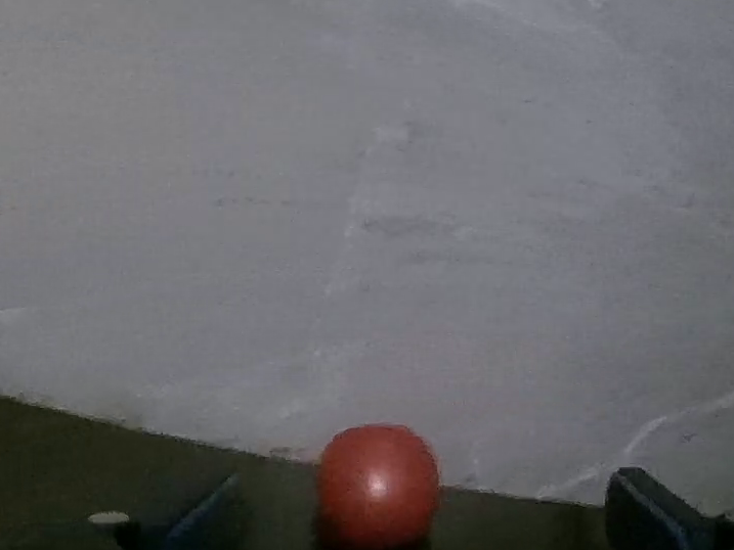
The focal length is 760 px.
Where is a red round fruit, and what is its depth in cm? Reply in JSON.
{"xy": [378, 471], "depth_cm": 17.3}
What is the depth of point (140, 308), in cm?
18.3
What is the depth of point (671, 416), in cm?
19.3
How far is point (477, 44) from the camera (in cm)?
13.5
